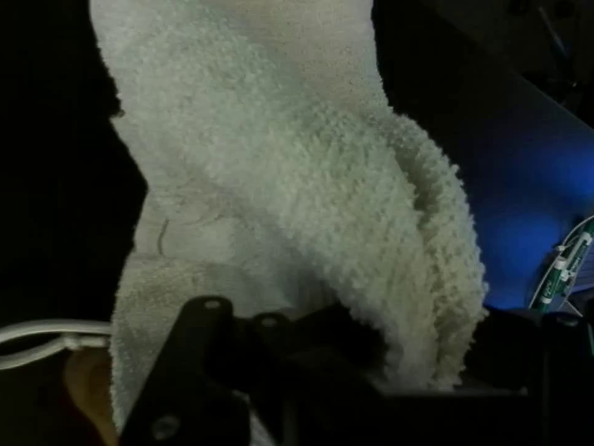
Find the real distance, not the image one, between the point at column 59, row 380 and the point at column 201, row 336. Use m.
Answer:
0.187 meters
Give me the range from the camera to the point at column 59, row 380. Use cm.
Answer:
24.9 centimeters
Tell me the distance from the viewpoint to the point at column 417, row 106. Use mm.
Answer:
346 millimeters
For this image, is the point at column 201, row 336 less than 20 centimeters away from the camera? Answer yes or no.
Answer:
yes
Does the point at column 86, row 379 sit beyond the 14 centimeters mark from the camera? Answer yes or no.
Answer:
yes
